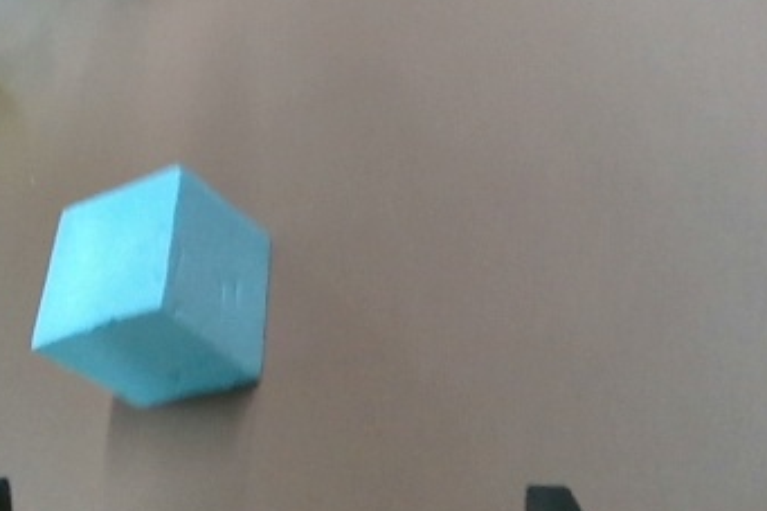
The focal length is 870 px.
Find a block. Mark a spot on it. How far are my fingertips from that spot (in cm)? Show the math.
Where the fingertips would meet: pixel (276, 503), depth ≈ 16.4 cm
Block: pixel (156, 284), depth ≈ 28.8 cm
Ahead = object depth − fingertip depth = 28.8 − 16.4 = 12.4 cm
Right of the fingertips ≈ -4.8 cm
Down from the fingertips ≈ -2.7 cm
Straight-line distance = √(ahead² + right² + down²) = √(12.4² + (-4.8)² + (-2.7)²) = 13.6 cm
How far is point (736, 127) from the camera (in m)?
0.276
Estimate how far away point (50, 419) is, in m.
0.370
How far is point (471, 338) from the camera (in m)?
0.285
